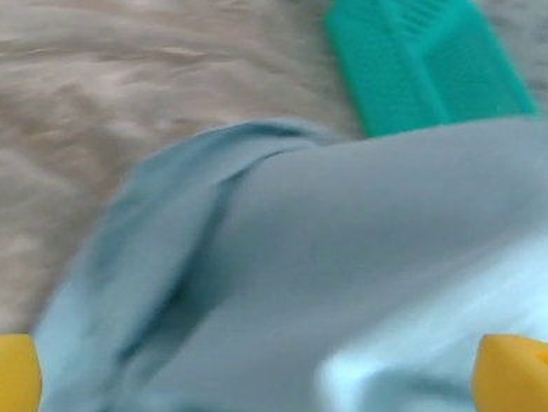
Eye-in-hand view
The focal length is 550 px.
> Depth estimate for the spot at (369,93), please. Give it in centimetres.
60.5 centimetres
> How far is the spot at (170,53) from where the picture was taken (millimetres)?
480 millimetres
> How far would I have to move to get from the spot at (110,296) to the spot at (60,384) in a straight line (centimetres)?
4.9 centimetres
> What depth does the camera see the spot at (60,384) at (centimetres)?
27.8 centimetres
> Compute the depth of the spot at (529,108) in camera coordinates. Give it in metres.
0.694 metres
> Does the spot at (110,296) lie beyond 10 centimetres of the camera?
yep
